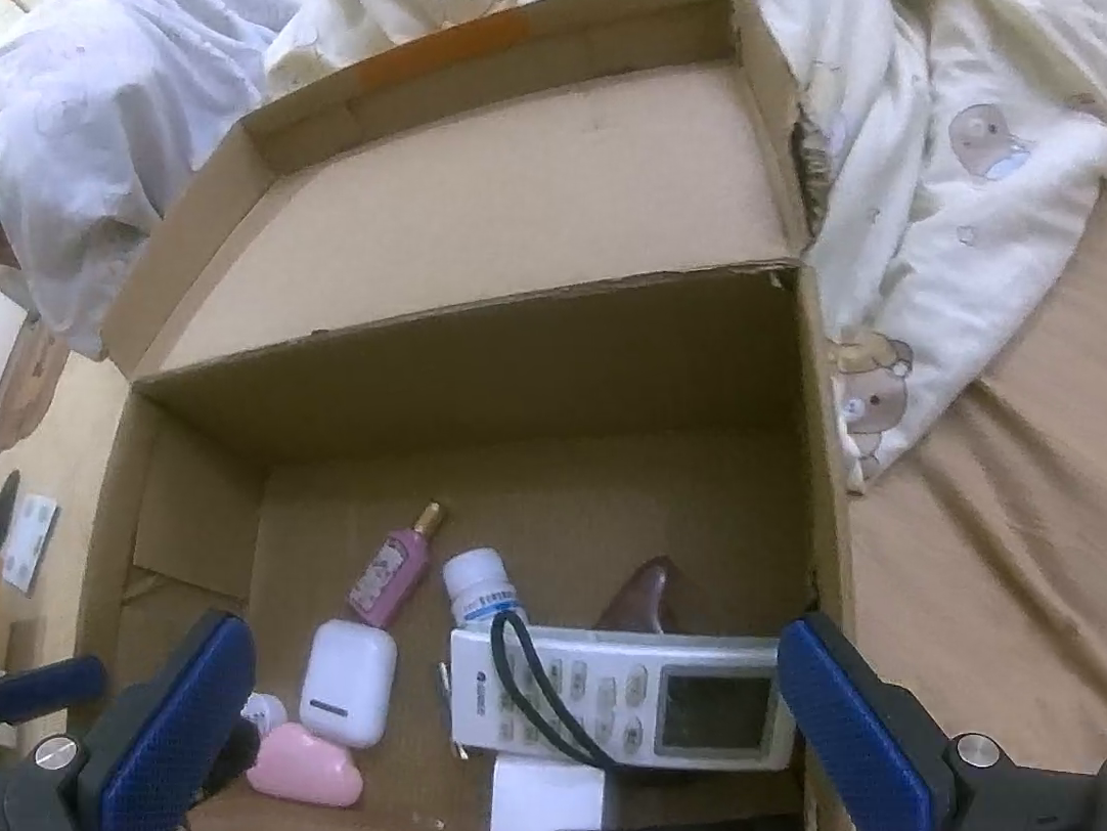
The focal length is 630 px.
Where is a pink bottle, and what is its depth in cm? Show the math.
Location: (398, 568)
Endpoints: (361, 620), (440, 505)
Size in pixels = √((440 - 361)² + (620 - 505)²) = 140 px
Actual size ≈ 6.3 cm
Distance from the camera = focal length × actual size / size in pixels = 630 × 6.3 / 140 = 28.4 cm
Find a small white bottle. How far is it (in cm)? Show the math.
Location: (477, 581)
Endpoints: (449, 597), (511, 581)
Size in pixels = √((511 - 449)² + (597 - 581)²) = 64 px
Actual size ≈ 2.5 cm
Distance from the camera = focal length × actual size / size in pixels = 630 × 2.5 / 64 = 24.6 cm
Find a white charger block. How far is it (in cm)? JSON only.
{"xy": [539, 798], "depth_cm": 19.6}
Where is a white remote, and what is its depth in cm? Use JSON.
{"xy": [665, 702], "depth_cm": 19.0}
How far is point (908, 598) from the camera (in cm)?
20.1
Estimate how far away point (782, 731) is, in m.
0.180
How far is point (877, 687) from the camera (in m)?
0.078
